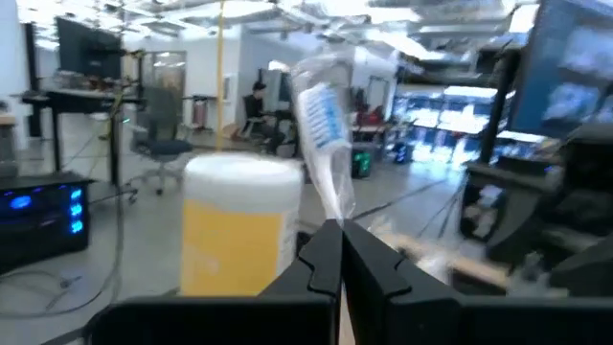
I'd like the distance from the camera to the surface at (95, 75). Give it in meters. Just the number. 2.379
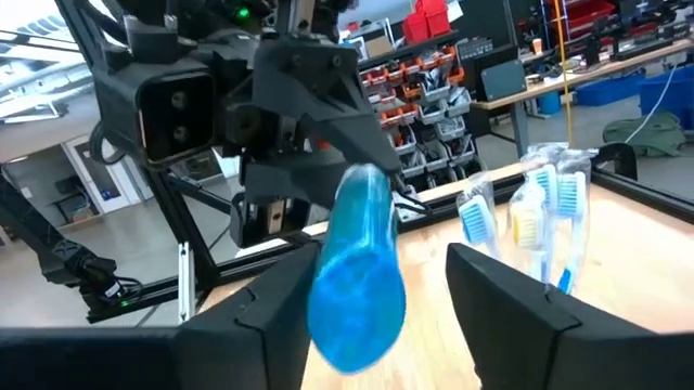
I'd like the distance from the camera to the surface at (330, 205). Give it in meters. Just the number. 0.175
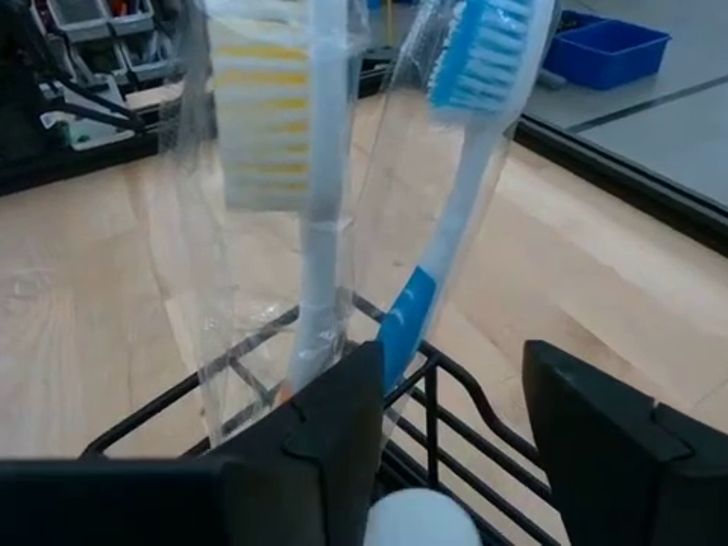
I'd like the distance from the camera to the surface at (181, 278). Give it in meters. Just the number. 0.316
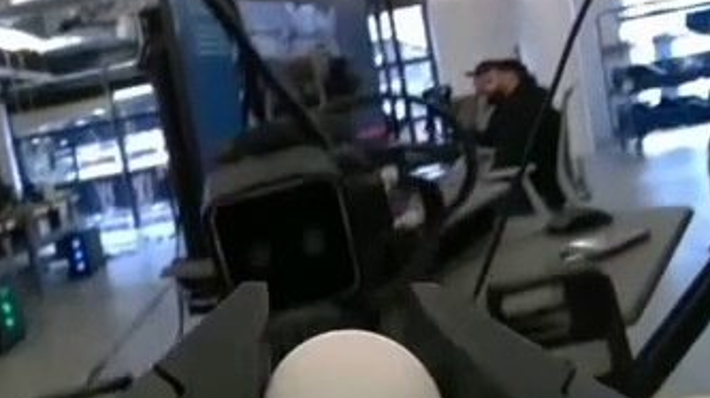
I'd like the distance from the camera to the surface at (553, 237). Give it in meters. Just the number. 1.206
